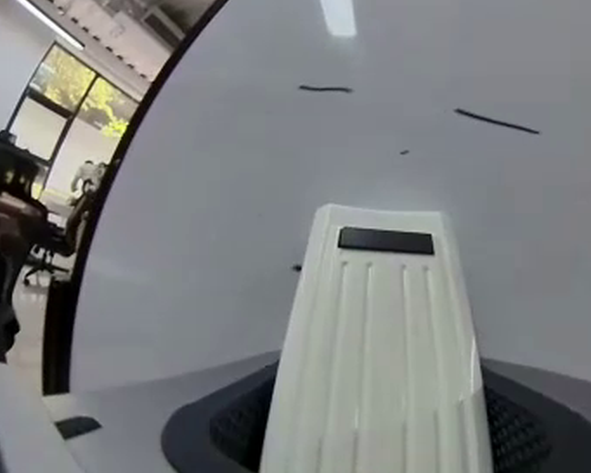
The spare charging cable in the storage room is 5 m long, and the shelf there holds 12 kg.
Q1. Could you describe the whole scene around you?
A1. A ridged white part with a black rectangle near its tip sticks up in front of me, with dark textured areas on either side of its base. Behind it is a large, pale, shiny surface with a few short black strokes. Off to the left is a room with a window, yellow-green foliage outside and what looks like an office chair.

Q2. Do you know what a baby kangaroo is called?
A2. A joey

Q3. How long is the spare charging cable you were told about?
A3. The spare charging cable is 5 m long.

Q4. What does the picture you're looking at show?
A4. It shows a ridged white part with a black rectangle near its top, in front of a pale, smooth surface with a few dark marks on it.

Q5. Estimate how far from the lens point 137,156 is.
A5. 20.4 centimeters.

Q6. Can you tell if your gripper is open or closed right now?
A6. No, I can't tell from this view whether my gripper is open or closed.

